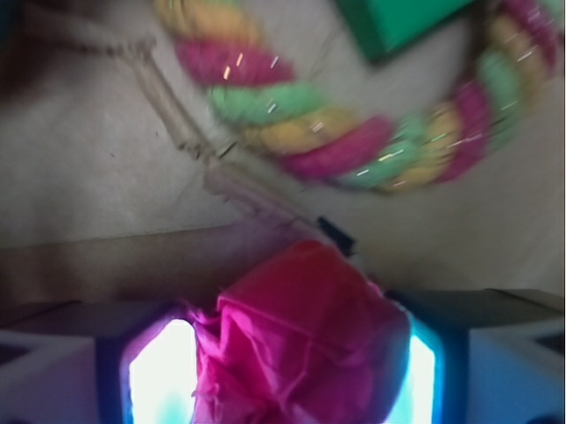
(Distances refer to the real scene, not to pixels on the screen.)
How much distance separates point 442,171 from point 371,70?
33mm

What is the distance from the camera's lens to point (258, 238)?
0.084m

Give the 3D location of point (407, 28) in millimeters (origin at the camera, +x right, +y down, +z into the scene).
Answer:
(32, -43, 64)

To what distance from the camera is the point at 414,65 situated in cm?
7.6

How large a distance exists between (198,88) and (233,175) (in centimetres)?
2.4

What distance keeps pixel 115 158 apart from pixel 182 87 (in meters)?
0.026

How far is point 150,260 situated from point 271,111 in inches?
2.11

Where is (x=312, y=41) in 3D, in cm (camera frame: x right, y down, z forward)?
(1.1, -4.6, 7.4)

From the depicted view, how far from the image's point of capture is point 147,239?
0.082m

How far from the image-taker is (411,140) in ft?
0.219

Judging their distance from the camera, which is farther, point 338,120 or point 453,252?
point 453,252

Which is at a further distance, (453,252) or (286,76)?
(453,252)

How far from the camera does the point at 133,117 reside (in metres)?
0.075

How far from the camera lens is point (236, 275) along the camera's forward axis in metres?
0.086

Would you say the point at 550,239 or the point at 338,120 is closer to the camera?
the point at 338,120

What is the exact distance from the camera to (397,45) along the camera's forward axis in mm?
66

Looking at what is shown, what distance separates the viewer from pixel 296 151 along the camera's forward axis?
6.8cm

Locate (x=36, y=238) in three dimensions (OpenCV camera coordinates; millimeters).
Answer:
(-68, 6, 81)

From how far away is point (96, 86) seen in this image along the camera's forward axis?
0.239 feet

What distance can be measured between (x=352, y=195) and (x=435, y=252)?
33 mm
